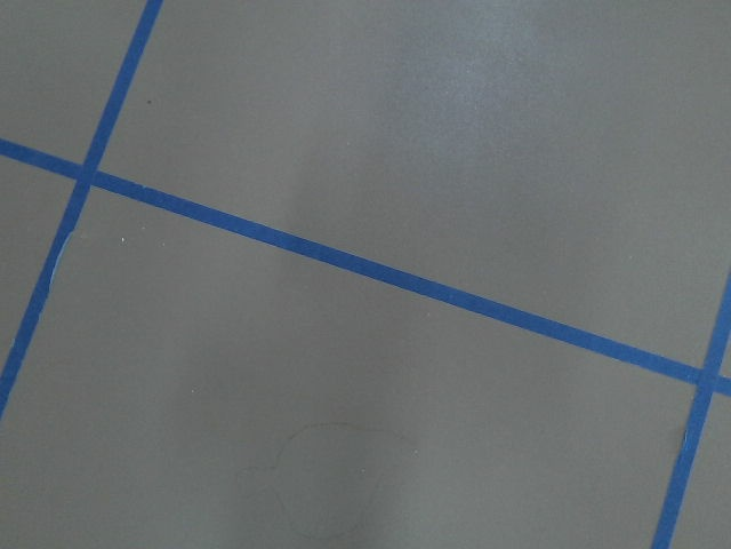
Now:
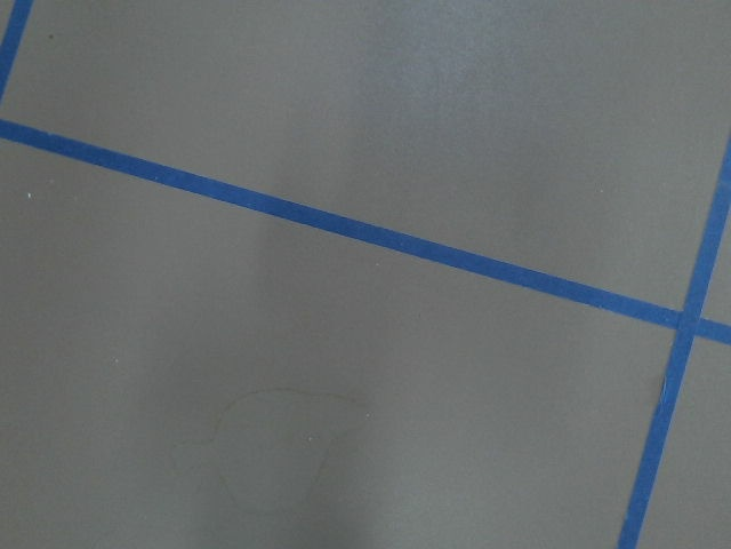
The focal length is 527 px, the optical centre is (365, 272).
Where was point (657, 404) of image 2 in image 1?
[678, 453]
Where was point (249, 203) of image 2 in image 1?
[316, 255]
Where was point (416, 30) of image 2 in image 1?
[469, 110]
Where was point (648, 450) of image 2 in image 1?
[670, 495]
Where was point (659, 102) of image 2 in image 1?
[683, 181]
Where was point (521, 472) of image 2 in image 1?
[553, 511]
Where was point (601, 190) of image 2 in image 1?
[630, 257]
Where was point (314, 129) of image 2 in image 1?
[377, 193]
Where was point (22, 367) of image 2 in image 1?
[105, 393]
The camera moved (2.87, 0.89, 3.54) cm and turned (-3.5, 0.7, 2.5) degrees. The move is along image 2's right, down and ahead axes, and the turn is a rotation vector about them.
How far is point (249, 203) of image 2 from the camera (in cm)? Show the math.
In image 1: (316, 255)
Lens distortion: small
Without the rotation = (316, 255) rotated by (3.5, -0.7, -2.5) degrees = (308, 225)
Parallax in x = 308 - 249 = 59 px
Pixels from centre = 308 - 365 = -57 px
Depth = (focal length * move right - pixels from centre * move ahead) / parallax = (527 * 2.87 - (-57) * 3.54) / 59 = (1512.49 - (-201.78)) / 59 = 1714.27 / 59 = 29.1 cm
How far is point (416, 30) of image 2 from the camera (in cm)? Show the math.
In image 1: (469, 110)
Lens distortion: small
Without the rotation = (469, 110) rotated by (3.5, -0.7, -2.5) degrees = (456, 70)
Parallax in x = 456 - 416 = 40 px
Pixels from centre = 456 - 365 = 91 px
Depth = (focal length * move right - pixels from centre * move ahead) / parallax = (527 * 2.87 - 91 * 3.54) / 40 = (1512.49 - 322.14) / 40 = 1190.35 / 40 = 29.8 cm
